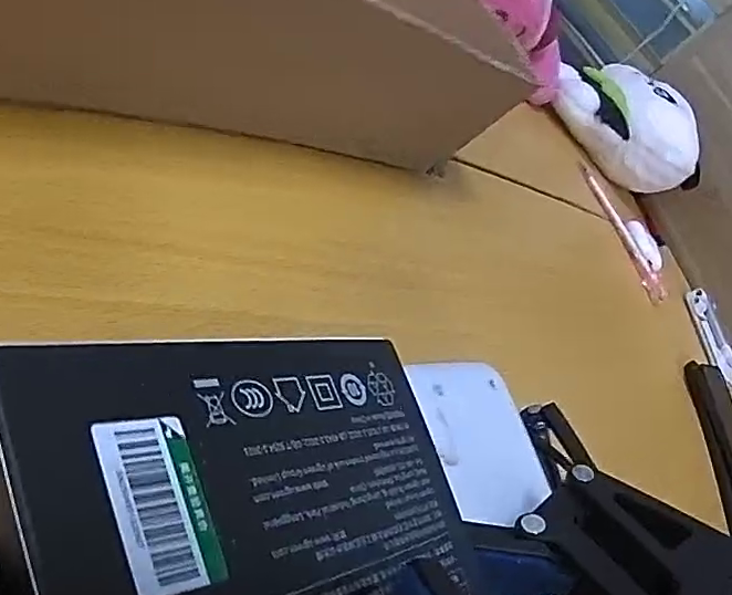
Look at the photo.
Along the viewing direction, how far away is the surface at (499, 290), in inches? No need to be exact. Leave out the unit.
13
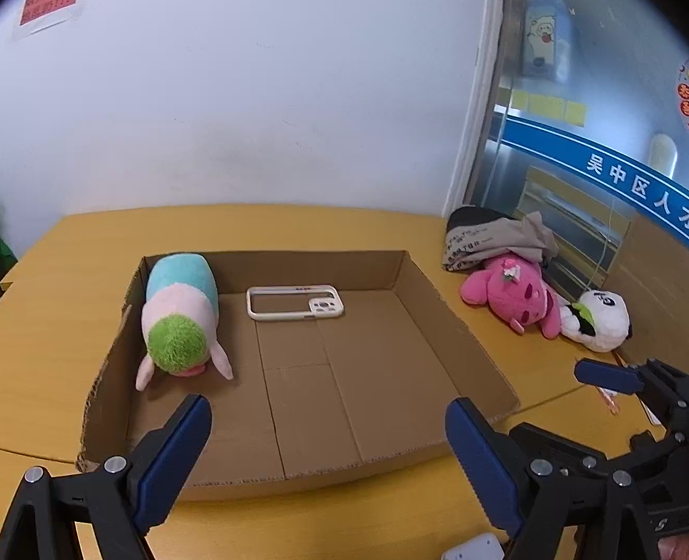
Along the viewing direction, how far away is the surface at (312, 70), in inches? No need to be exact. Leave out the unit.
29
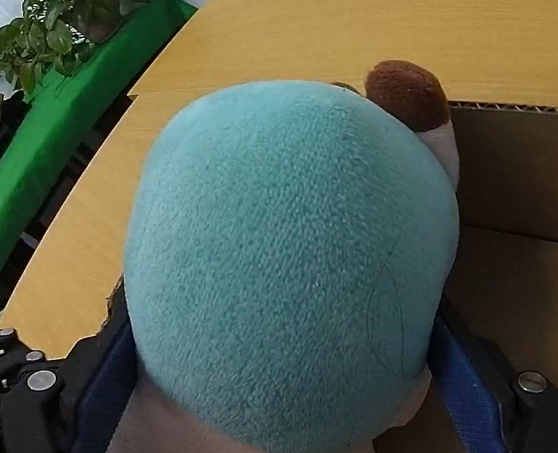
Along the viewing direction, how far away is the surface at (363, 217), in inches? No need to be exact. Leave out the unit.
3
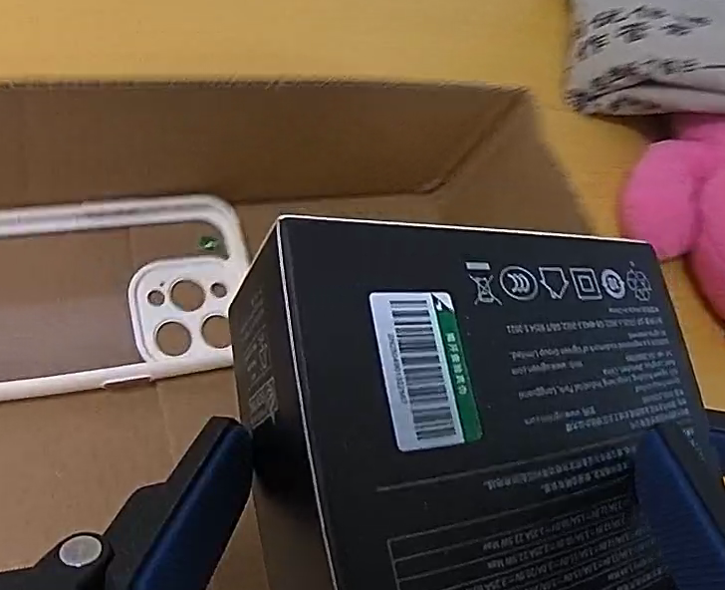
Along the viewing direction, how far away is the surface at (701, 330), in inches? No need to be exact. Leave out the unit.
15
